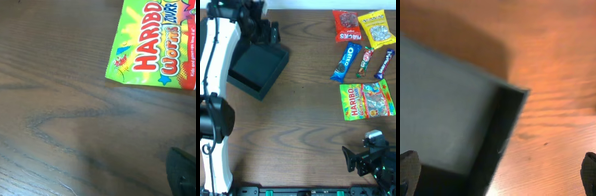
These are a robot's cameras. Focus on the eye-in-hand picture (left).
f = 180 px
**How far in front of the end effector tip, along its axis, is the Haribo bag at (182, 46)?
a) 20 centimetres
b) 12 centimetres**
b

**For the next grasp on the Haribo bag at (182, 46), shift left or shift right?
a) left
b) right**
b

